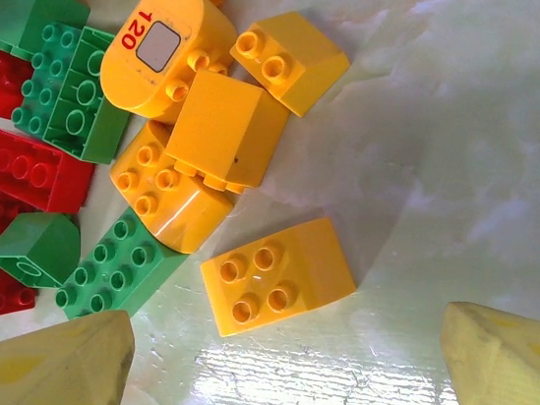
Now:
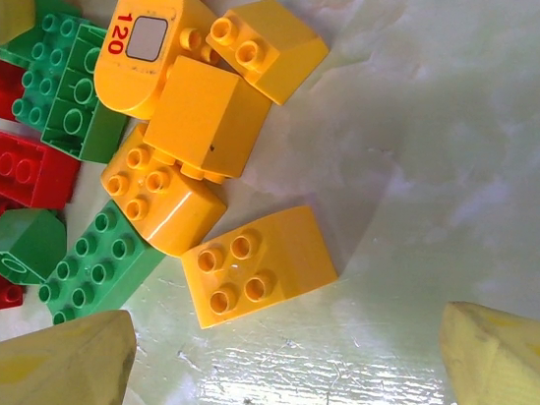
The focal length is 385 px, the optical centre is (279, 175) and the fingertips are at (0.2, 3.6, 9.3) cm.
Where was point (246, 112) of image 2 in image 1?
[267, 124]
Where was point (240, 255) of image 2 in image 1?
[263, 266]
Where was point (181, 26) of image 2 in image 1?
[199, 34]
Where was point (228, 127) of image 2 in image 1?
[251, 139]
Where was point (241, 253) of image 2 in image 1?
[264, 264]
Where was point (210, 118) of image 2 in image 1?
[234, 130]
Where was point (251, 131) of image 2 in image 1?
[271, 141]
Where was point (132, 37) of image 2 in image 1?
[145, 39]
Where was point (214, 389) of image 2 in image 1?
[231, 395]
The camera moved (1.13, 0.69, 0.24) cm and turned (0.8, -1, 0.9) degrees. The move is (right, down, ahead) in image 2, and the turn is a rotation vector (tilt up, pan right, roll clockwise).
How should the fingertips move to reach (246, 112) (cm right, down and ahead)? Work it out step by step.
In image 1: (267, 124)
Lens distortion: small
Without the rotation = (267, 124) rotated by (-0.8, 1, -0.9) degrees = (273, 130)
Disparity in x = 273 − 246 = 27 px
Pixels from centre = 273 − 279 = -6 px
Depth = (focal length × move right − pixels from centre × move ahead) ÷ disparity = (385 × 1.13 − (-6) × 0.24) ÷ 27 = (435.05 − (-1.44)) ÷ 27 = 436.49 ÷ 27 = 16.2 cm
Right of the camera = (x − centre x) × depth ÷ focal length = (246 − 279) × 16.2 ÷ 385 = -1.4 cm
Down from the camera = (y − centre y) × depth ÷ focal length = (112 − 175) × 16.2 ÷ 385 = -2.7 cm
Offset = (right, down, depth) − fingertips = (-1.4, -2.7, 16.2) − (0.2, 3.6, 9.3) = (-1.6, -6.3, 6.9) cm
If I closed now, would that point be between the fingertips? no
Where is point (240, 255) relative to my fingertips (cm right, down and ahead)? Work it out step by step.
In image 1: (263, 266)
Lens distortion: small
Without the rotation = (263, 266) rotated by (-0.8, 1, -0.9) degrees = (271, 272)
Disparity in x = 271 − 240 = 31 px
Pixels from centre = 271 − 279 = -8 px
Depth = (focal length × move right − pixels from centre × move ahead) ÷ disparity = (385 × 1.13 − (-8) × 0.24) ÷ 31 = (435.05 − (-1.92)) ÷ 31 = 436.97 ÷ 31 = 14.1 cm
Right of the camera = (x − centre x) × depth ÷ focal length = (240 − 279) × 14.1 ÷ 385 = -1.4 cm
Down from the camera = (y − centre y) × depth ÷ focal length = (255 − 175) × 14.1 ÷ 385 = 2.9 cm
Offset = (right, down, depth) − fingertips = (-1.4, 2.9, 14.1) − (0.2, 3.6, 9.3) = (-1.6, -0.7, 4.8) cm
If I closed now, would that point be between the fingertips? no
